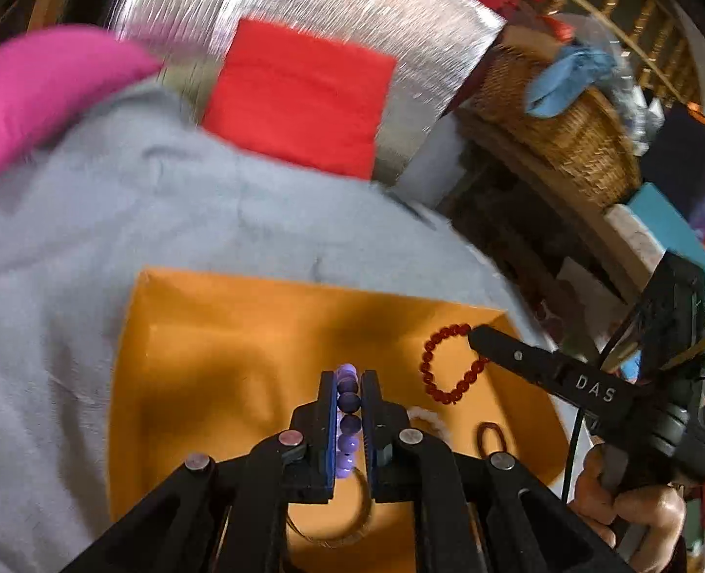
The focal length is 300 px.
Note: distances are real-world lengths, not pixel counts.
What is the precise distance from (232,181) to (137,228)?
0.160 meters

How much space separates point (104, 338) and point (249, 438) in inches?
5.25

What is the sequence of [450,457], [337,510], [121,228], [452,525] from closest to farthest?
1. [452,525]
2. [450,457]
3. [337,510]
4. [121,228]

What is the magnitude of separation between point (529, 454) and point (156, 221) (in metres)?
0.483

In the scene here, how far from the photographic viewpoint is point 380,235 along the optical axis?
448 mm

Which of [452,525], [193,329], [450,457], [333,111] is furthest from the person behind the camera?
[333,111]

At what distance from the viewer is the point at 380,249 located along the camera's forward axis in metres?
0.414

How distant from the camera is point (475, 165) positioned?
3.035ft

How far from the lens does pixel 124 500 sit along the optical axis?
79 mm

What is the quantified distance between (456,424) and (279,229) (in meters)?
0.287

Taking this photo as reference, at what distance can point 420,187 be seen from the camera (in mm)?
998

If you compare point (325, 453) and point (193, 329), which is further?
point (193, 329)

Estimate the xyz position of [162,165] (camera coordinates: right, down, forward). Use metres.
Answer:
(-0.239, -0.158, 0.302)

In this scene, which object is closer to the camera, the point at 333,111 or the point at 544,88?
the point at 544,88

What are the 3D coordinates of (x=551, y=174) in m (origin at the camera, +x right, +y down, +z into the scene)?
(0.422, -0.242, 0.500)

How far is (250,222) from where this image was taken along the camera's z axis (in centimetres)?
32.9

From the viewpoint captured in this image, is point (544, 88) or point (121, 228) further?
point (544, 88)

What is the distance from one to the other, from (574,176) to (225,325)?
69.2 cm

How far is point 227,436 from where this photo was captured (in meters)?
0.165

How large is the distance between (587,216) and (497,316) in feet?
1.114

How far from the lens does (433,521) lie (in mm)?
45

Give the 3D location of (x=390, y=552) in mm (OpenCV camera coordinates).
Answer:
(29, 184, 145)

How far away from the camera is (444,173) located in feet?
3.161
